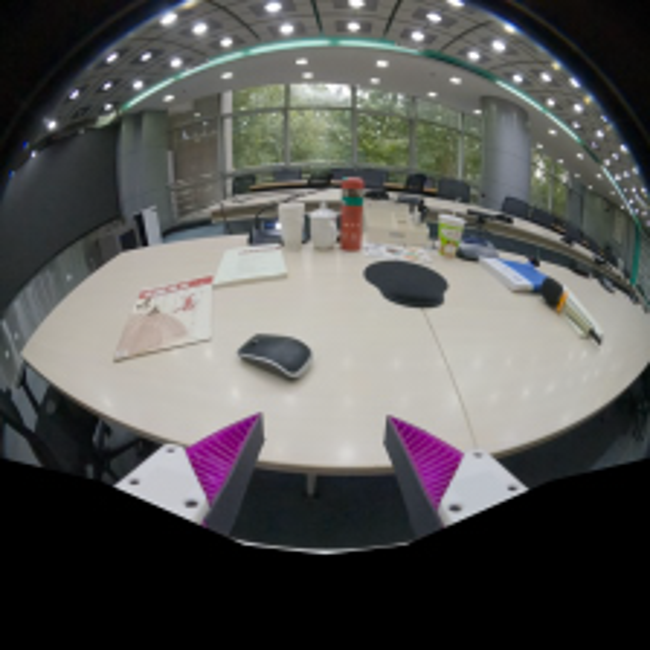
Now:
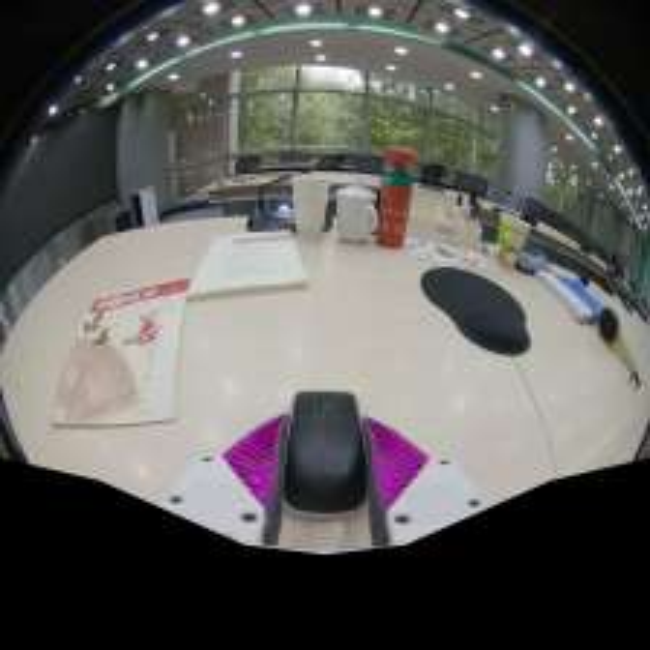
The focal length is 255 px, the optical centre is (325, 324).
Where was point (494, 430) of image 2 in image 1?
[392, 341]
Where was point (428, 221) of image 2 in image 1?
[383, 229]
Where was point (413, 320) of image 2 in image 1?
[351, 291]
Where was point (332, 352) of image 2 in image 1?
[298, 306]
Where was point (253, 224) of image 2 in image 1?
[253, 240]
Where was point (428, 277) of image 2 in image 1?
[372, 267]
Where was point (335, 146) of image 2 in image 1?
[327, 160]
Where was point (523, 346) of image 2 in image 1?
[435, 303]
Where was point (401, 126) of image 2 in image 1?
[392, 135]
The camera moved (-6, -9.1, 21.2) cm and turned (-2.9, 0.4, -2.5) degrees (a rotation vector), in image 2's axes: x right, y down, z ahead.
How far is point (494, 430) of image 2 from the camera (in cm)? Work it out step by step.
In image 1: (392, 341)
Lens distortion: too large to triangulate
Depth ≈ 18.8 cm
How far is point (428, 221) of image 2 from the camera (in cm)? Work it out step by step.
In image 1: (383, 229)
Lens distortion: too large to triangulate
Depth ≈ 57.0 cm
